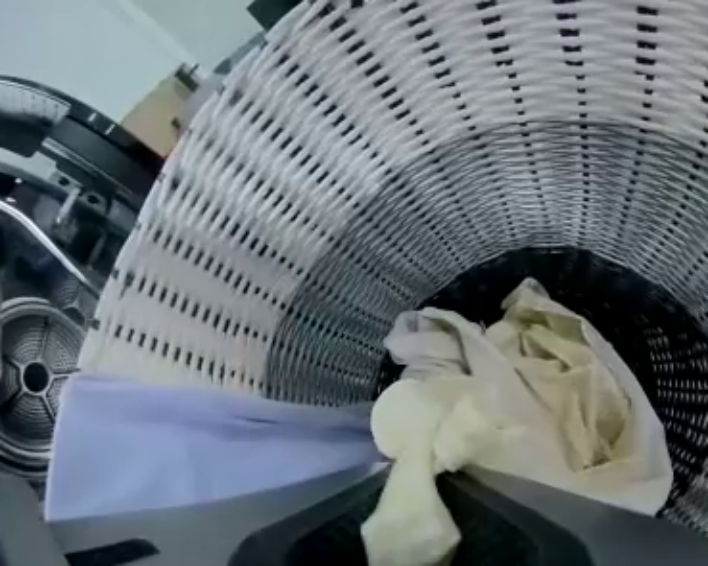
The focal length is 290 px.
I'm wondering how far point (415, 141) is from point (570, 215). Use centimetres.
~15.2 centimeters
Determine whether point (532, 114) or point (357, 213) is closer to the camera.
Point (532, 114)
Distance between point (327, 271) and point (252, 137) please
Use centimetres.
~13.3 centimeters
